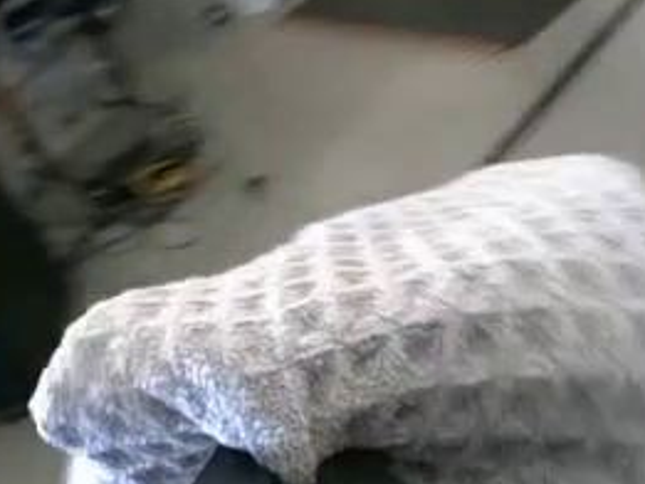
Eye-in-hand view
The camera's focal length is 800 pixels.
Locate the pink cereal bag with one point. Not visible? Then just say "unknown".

unknown

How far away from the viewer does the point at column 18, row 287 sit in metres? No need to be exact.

Somewhere near 2.4 m.

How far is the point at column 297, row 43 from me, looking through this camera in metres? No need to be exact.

Maybe 3.9 m.

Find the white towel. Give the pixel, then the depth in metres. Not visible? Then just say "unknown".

column 265, row 448, 0.1 m

